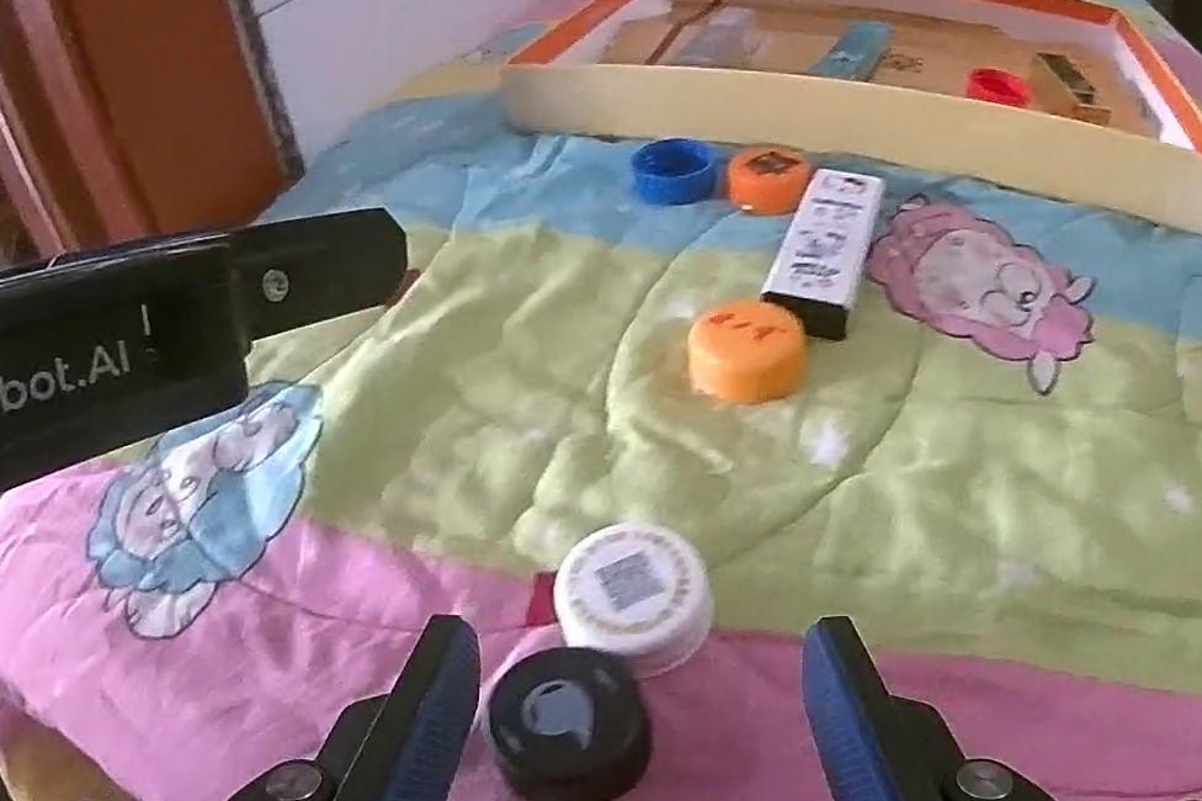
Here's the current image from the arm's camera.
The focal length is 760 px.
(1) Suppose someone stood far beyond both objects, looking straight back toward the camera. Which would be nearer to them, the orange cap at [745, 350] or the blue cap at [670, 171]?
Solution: the blue cap
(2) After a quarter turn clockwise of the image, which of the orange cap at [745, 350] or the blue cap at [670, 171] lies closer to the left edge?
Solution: the orange cap
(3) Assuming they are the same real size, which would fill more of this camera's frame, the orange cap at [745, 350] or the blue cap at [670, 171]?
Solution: the orange cap
